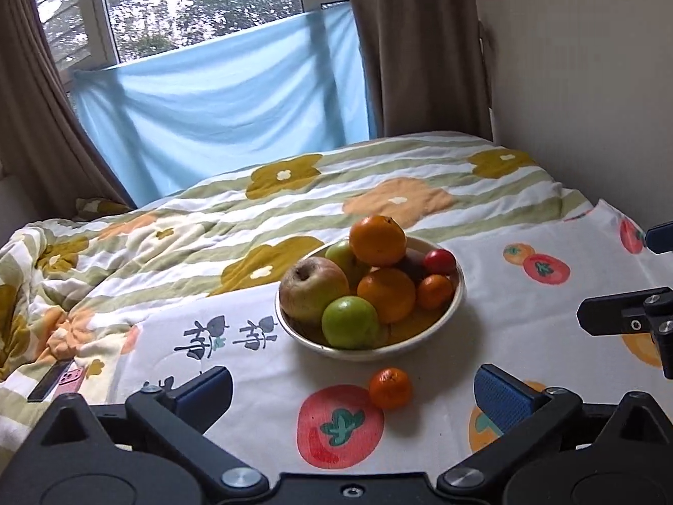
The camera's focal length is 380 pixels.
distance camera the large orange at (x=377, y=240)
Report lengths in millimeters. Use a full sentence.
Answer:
The distance from the camera to the large orange at (x=377, y=240) is 378 mm.
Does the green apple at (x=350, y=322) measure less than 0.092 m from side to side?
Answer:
yes
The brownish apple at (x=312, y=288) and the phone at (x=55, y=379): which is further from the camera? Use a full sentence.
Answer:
Of the brownish apple at (x=312, y=288) and the phone at (x=55, y=379), the camera is farther from the phone.
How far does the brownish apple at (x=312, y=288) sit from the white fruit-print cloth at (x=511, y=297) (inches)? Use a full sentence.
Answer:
Measured point to point, the white fruit-print cloth at (x=511, y=297) and the brownish apple at (x=312, y=288) are 8.6 in apart.
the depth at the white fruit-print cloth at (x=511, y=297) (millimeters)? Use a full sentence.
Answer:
The white fruit-print cloth at (x=511, y=297) has a depth from the camera of 396 mm.
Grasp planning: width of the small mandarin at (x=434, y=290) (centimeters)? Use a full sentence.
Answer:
For the small mandarin at (x=434, y=290), the width is 3.7 cm.
